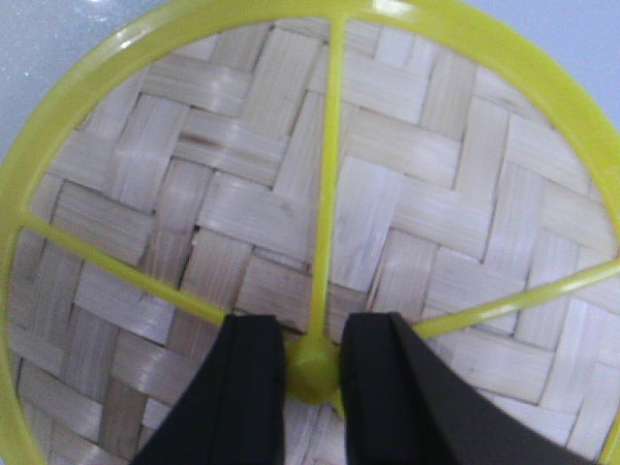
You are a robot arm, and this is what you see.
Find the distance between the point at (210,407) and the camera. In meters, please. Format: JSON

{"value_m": 0.08}

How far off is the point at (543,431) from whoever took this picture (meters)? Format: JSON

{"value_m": 0.14}

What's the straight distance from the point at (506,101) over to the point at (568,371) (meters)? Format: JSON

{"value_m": 0.08}

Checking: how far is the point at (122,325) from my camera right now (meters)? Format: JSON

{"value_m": 0.14}

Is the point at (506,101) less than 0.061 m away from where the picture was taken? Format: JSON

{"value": false}

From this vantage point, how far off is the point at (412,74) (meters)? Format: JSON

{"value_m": 0.14}

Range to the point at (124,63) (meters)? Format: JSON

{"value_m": 0.14}

